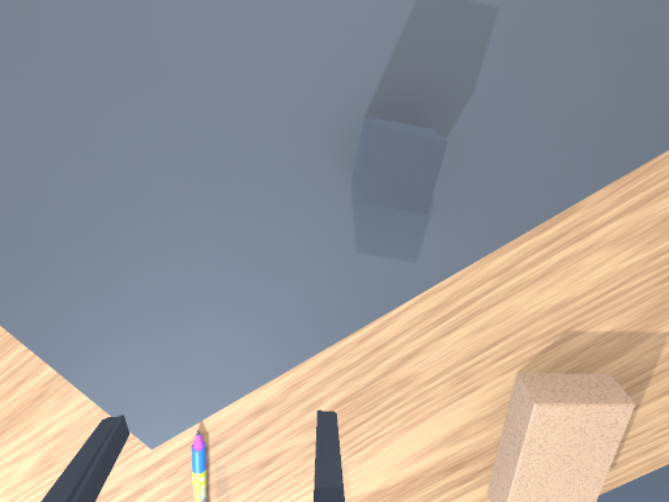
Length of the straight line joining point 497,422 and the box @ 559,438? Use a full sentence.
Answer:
The segment joining point 497,422 and the box @ 559,438 has a length of 3.4 cm.
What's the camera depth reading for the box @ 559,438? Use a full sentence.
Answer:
The estimated depth of the box @ 559,438 from the camera is 22.0 cm.
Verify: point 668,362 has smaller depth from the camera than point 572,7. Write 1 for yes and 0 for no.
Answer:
0
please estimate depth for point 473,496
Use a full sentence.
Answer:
Point 473,496 lies at roughly 27.1 cm from the camera.
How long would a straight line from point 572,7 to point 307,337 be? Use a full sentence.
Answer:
The distance of point 572,7 from point 307,337 is about 17.4 cm.
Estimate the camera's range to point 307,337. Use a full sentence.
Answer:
The photo places point 307,337 at a depth of 21.8 cm.
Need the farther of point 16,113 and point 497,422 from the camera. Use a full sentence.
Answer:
Given point 16,113 and point 497,422, the farther one from the lens is point 497,422.
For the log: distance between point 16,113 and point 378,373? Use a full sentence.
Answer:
The straight-line distance between point 16,113 and point 378,373 is 19.6 cm.
